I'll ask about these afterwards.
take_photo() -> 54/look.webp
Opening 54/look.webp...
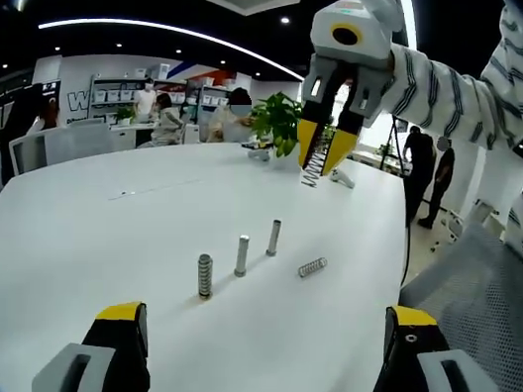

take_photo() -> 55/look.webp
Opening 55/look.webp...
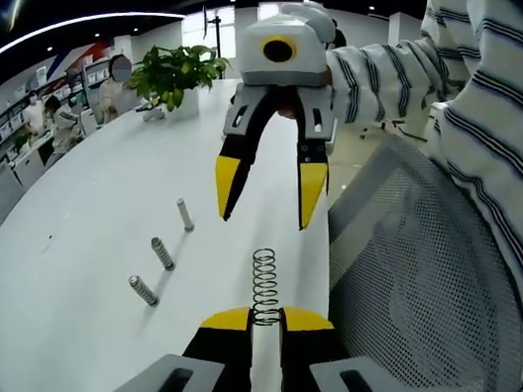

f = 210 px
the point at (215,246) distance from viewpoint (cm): 29.3
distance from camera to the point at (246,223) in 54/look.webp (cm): 40.5
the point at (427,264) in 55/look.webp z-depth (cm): 15.9
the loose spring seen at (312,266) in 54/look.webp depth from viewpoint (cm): 28.7
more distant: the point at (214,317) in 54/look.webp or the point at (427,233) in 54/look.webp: point at (427,233) in 54/look.webp
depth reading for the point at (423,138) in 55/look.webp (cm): 265.7
